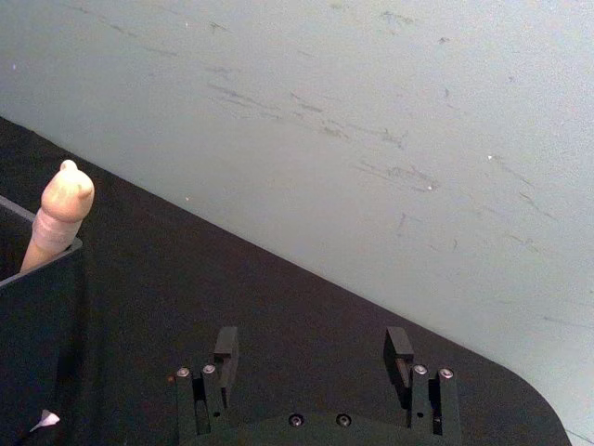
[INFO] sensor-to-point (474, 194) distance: 14.6 inches
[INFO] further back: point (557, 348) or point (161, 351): point (557, 348)
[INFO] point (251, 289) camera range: 14.9 inches
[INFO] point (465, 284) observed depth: 16.0 inches
